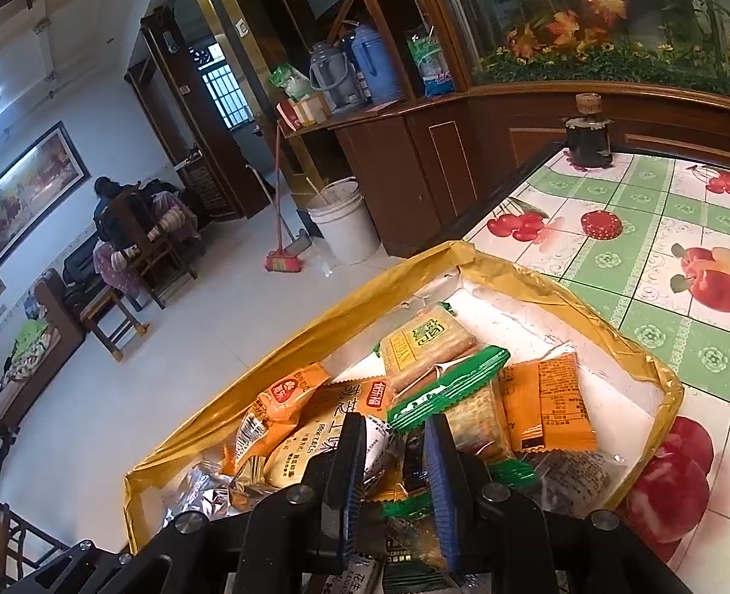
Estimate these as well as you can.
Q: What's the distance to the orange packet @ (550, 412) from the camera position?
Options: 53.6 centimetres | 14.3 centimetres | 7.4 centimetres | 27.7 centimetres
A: 14.3 centimetres
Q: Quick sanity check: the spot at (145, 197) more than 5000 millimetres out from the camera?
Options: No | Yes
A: No
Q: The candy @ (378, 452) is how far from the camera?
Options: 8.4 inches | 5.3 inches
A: 5.3 inches
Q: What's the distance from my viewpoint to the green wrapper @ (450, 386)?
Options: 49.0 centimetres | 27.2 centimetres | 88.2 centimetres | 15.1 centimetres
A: 15.1 centimetres
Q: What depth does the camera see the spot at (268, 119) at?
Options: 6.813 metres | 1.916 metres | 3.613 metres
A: 1.916 metres
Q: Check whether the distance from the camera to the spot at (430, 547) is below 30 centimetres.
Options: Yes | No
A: Yes
